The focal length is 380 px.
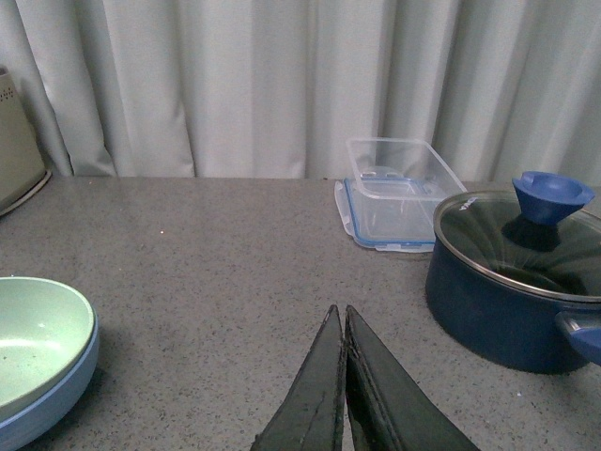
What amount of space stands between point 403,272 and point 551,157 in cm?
41.4

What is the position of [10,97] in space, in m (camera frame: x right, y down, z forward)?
(-0.431, -0.198, 0.550)

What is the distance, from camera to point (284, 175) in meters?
0.673

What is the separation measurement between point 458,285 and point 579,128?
0.500m

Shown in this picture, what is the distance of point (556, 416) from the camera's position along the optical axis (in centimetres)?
28.8

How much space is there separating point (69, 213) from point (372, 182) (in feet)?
1.592

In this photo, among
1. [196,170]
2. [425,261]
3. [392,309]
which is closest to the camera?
[392,309]

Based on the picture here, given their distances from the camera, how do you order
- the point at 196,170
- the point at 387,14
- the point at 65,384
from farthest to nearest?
the point at 196,170
the point at 387,14
the point at 65,384

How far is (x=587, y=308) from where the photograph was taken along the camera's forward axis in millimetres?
270

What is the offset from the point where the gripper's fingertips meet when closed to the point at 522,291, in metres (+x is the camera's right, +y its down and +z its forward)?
(0.158, 0.023, 0.177)

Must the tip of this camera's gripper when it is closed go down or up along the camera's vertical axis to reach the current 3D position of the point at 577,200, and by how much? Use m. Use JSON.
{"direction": "up", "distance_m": 0.046}

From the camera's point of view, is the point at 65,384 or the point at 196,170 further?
the point at 196,170

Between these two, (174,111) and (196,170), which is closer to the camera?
(174,111)

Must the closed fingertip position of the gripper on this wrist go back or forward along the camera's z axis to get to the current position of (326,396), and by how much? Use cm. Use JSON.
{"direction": "back", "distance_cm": 3.2}

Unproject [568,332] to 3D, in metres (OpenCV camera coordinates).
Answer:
(0.192, 0.073, 0.266)

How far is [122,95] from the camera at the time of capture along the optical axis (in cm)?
57.6

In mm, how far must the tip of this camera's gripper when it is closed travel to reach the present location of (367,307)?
299

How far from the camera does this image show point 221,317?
37.3cm

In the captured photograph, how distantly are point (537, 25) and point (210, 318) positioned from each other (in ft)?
2.106

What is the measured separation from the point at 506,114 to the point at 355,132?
26.6cm

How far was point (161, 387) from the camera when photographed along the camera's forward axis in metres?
0.303

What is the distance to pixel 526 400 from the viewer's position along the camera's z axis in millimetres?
299

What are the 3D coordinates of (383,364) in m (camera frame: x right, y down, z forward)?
(0.017, 0.028, 0.077)

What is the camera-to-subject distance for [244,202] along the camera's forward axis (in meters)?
0.591

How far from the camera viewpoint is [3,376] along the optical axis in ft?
0.968

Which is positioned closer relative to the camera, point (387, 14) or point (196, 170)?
point (387, 14)

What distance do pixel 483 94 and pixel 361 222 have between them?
1.101 feet
